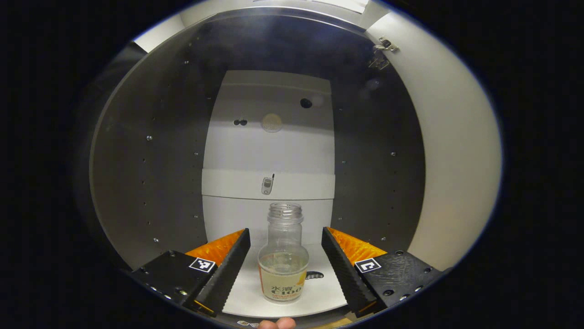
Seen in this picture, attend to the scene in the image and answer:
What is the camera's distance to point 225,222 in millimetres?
336

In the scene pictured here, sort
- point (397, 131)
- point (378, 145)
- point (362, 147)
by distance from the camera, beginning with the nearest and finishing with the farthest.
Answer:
point (397, 131)
point (378, 145)
point (362, 147)

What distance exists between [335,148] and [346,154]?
70mm

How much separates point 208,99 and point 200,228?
38.5 cm

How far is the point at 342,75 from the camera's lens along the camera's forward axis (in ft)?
1.079

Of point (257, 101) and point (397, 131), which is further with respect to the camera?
point (257, 101)

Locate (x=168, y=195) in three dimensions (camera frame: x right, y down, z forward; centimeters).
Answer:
(-20.7, 5.9, 17.9)

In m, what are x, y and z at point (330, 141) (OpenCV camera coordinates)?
(0.117, -0.077, 0.406)

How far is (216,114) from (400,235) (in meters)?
0.508

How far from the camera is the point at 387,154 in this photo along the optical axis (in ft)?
0.653

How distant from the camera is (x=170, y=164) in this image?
0.189 m

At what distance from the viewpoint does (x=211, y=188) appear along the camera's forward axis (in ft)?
1.101

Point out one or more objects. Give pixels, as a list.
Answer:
- clear capless bottle [283,262]
- white cabinet shelf [325,292]

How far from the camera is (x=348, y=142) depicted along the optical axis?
329mm

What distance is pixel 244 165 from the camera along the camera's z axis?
35.7cm

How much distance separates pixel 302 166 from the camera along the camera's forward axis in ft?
1.258

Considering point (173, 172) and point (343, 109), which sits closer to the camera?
point (173, 172)

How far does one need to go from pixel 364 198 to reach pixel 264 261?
0.217 meters
